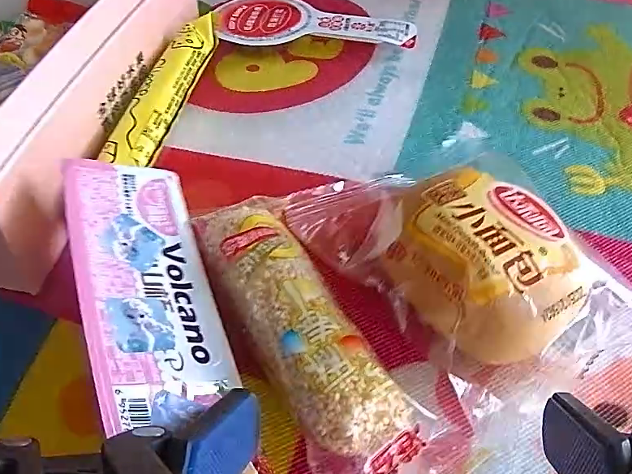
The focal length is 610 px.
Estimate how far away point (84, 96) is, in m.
0.213
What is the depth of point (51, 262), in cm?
20.5
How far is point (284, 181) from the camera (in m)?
0.245
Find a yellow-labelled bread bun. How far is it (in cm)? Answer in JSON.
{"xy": [483, 257], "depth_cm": 17.4}
